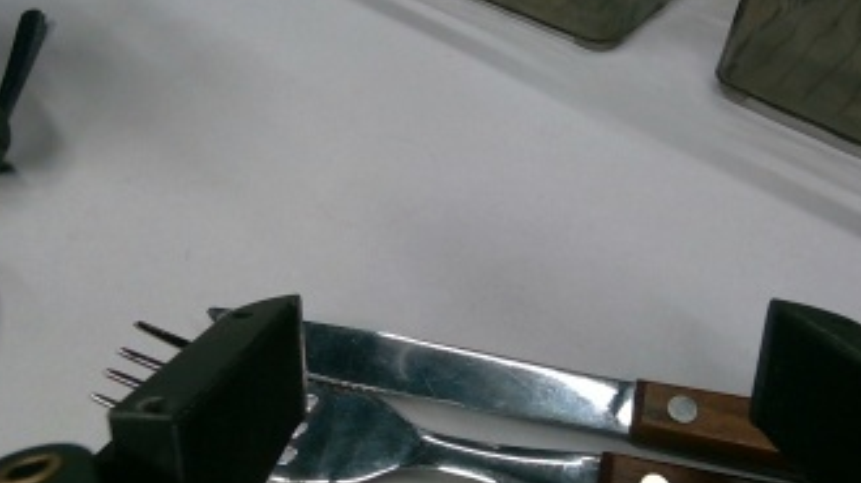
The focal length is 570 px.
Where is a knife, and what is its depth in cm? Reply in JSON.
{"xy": [690, 421], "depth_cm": 11.6}
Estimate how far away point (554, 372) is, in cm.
13.1
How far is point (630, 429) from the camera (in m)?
0.120
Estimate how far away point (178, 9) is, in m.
0.246
